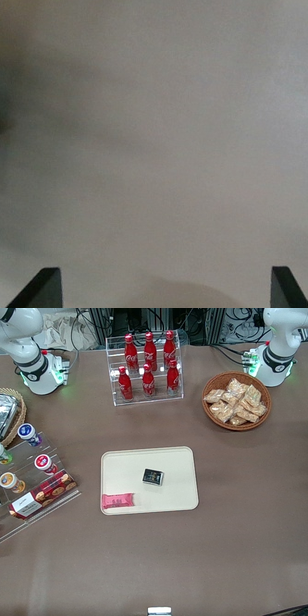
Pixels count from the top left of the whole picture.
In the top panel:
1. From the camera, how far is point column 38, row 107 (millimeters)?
546 millimeters
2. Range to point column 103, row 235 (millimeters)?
569 millimeters
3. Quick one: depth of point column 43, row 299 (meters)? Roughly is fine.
0.13 meters
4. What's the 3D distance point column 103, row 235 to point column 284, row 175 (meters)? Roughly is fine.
0.29 meters
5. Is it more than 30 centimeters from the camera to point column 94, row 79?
yes
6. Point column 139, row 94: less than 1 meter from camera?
yes
